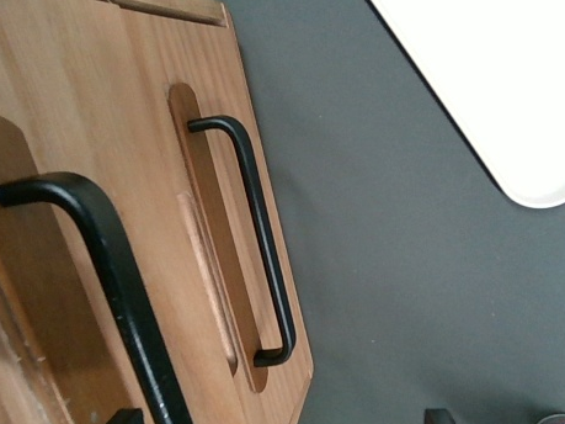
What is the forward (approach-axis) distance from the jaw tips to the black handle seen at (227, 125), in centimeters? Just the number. 13.5
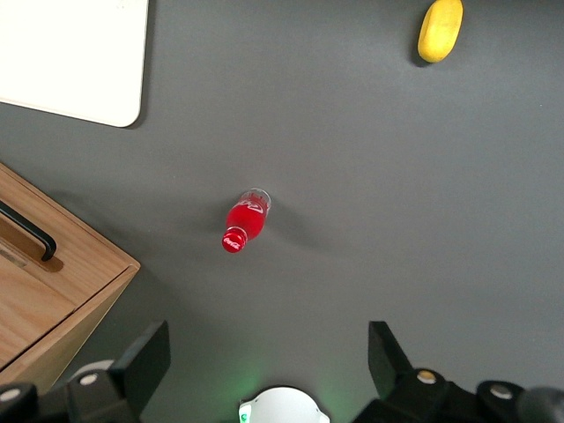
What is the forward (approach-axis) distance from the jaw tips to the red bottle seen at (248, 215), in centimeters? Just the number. 31.2
